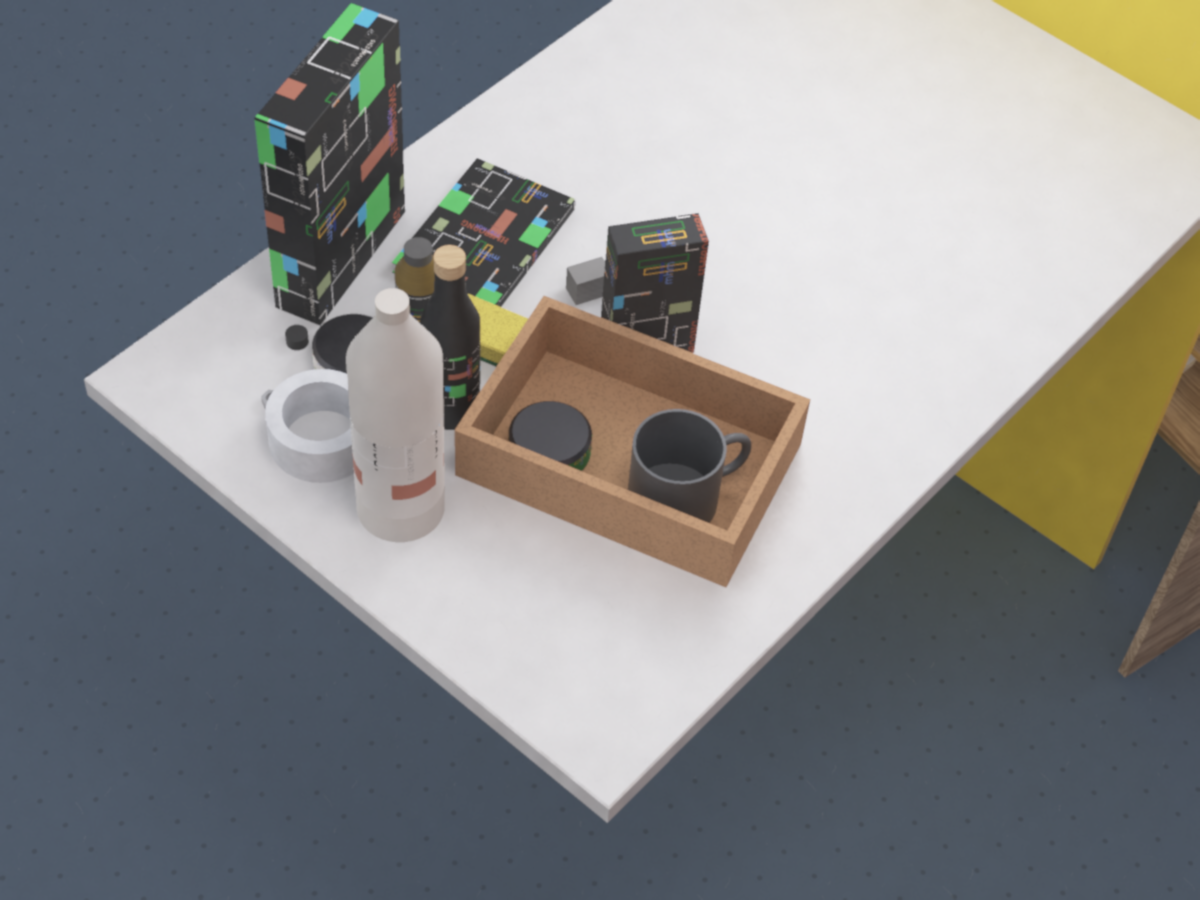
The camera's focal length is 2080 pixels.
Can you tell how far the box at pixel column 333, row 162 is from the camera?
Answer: The camera is 2.09 m from the box at pixel column 333, row 162.
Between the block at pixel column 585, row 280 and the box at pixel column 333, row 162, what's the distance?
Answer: Best guess: 0.31 m.
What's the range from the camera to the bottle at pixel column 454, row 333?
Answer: 2.03 m, roughly.
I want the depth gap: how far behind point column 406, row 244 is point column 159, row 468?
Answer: Something like 1.02 m.
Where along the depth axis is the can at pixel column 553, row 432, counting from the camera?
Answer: About 2.10 m from the camera.
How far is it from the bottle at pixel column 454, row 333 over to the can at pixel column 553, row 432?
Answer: roughly 0.15 m
